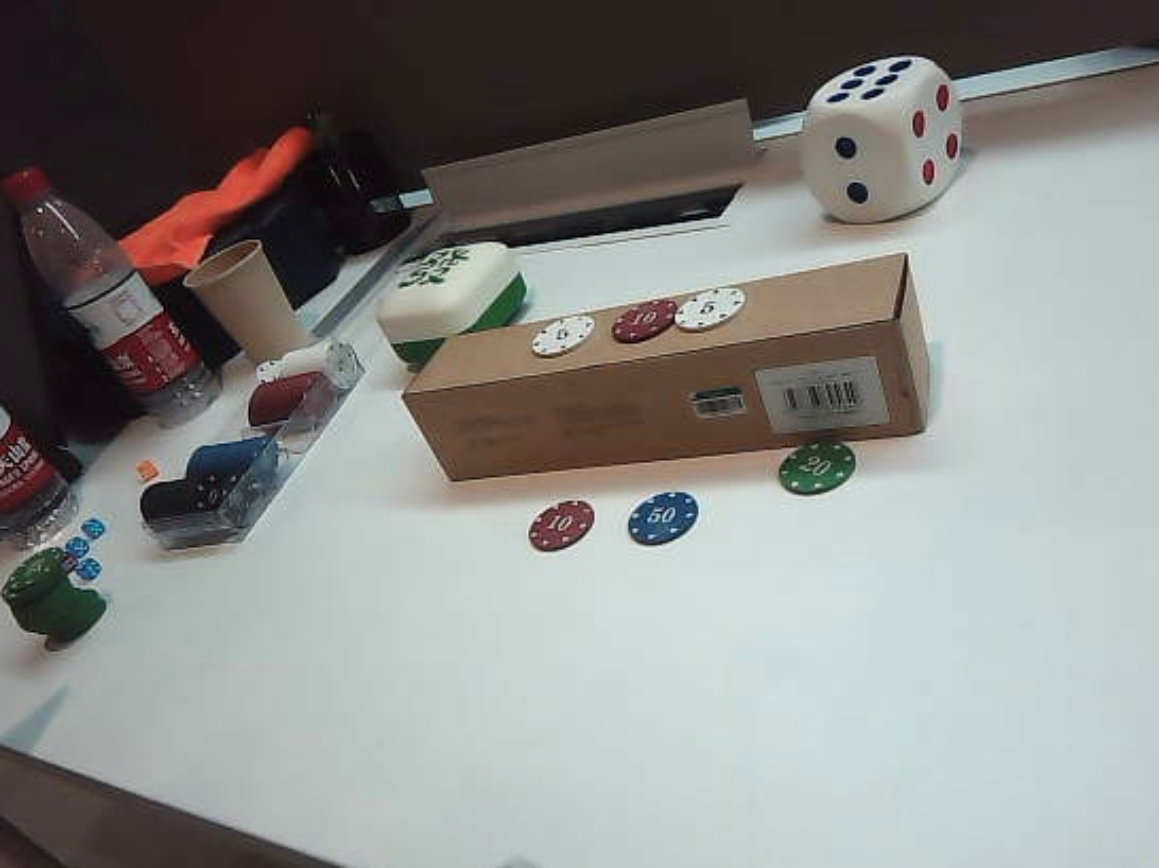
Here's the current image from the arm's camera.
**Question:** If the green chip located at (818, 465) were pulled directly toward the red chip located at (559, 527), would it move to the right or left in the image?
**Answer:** Left.

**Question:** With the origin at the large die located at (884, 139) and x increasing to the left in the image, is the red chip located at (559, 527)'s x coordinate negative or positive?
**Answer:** Positive.

